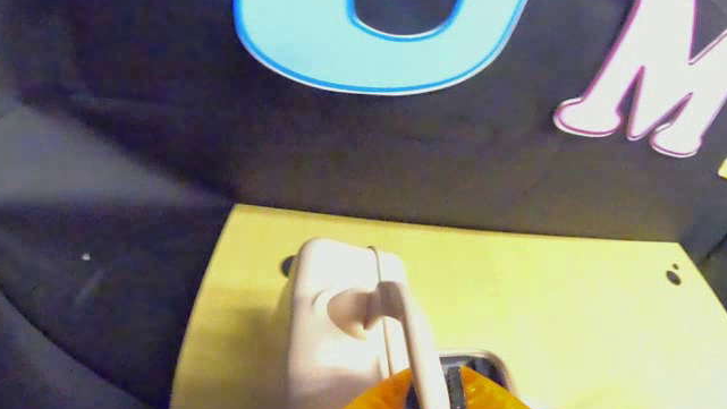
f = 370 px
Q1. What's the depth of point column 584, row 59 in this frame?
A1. ~32 cm

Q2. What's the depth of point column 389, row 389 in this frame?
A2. ~11 cm

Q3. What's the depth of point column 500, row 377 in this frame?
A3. ~36 cm

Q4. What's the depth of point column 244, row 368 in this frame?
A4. ~38 cm

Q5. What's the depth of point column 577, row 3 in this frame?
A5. ~27 cm

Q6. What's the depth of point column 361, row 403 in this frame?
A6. ~10 cm

